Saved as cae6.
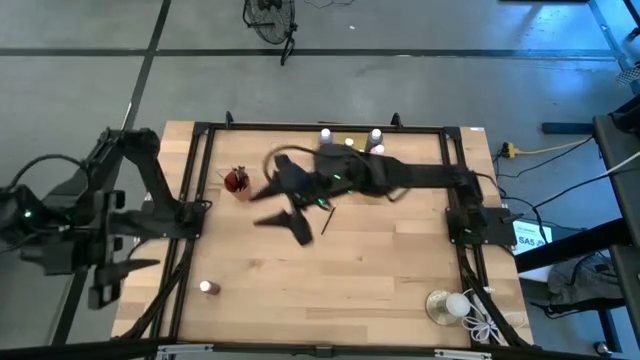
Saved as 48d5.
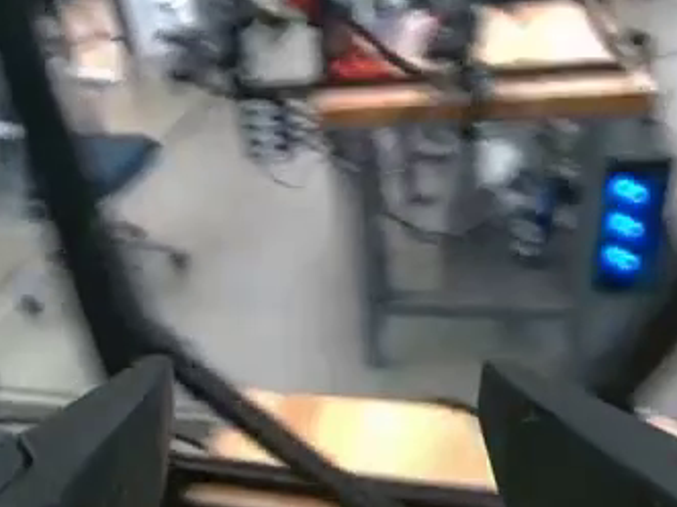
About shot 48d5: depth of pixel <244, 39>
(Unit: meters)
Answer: 1.84 metres
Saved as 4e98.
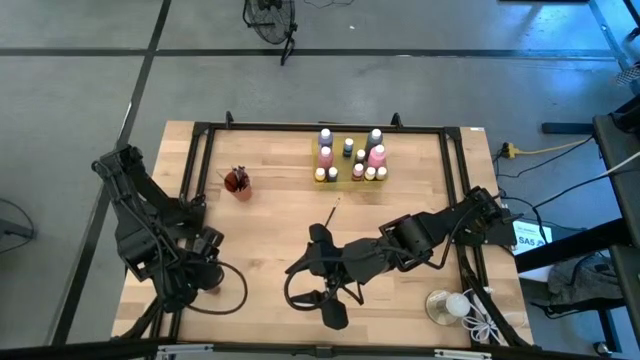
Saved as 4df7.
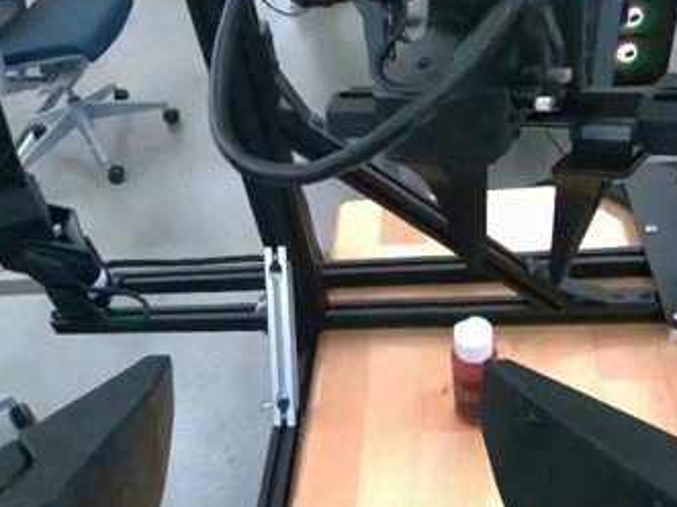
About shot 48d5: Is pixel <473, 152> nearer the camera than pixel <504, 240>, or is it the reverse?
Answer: pixel <504, 240>
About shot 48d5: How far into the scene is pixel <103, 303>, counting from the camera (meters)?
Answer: 0.48 metres
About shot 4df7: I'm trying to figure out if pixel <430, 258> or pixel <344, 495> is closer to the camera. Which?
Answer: pixel <344, 495>
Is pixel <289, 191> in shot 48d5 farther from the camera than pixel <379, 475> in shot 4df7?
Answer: yes
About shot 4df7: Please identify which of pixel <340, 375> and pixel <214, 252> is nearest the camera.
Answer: pixel <340, 375>
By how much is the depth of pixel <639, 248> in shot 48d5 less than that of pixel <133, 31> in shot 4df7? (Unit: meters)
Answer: 1.32 metres
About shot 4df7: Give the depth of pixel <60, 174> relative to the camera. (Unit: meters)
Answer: 2.59 metres
